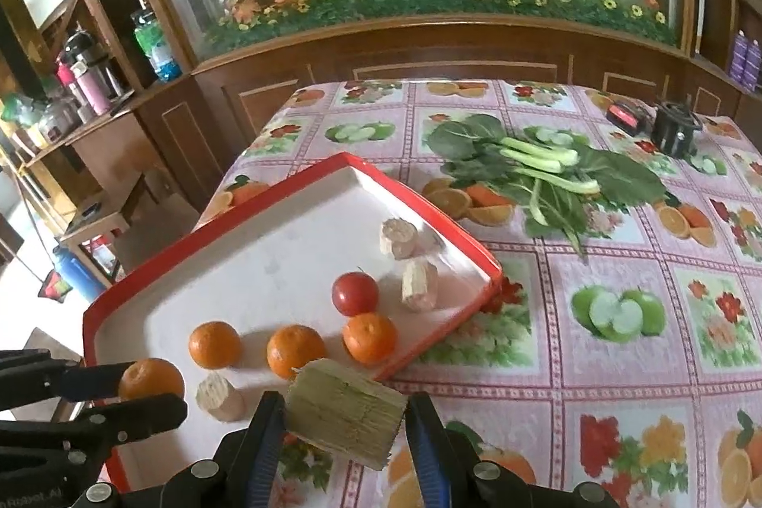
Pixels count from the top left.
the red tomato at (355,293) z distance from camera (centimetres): 23.2
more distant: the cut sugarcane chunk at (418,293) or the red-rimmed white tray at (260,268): red-rimmed white tray
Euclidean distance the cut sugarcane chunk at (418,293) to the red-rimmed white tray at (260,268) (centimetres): 13.7
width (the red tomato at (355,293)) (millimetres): 30
